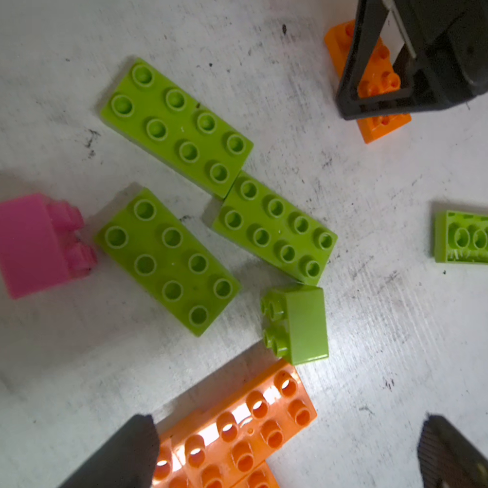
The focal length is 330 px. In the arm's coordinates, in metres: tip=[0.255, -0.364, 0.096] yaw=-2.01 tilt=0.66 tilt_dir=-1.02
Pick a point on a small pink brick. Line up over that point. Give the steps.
Small pink brick: pixel (31, 244)
Where the gripper would land: (228, 363)
Gap right in the image ≈ -0.077 m
Gap up in the image ≈ 0.053 m
Image right, in the arm's axes = (cos(yaw), sin(yaw)) = (cos(-2.01), sin(-2.01)) = (-0.425, -0.905)
Image up, in the arm's axes = (-sin(yaw), cos(yaw)) = (0.905, -0.425)
Move = gap right × image right + gap up × image up = -0.077 × (-0.425, -0.905) + 0.053 × (0.905, -0.425) = (0.081, 0.047) m
Target = tip + move = (0.255, -0.364) + (0.081, 0.047) = (0.336, -0.317) m
Length of the move = √(0.081² + 0.047²) = 0.094 m
Already lined up (within 0.02 m)? 0.094 ≥ 0.02, so no
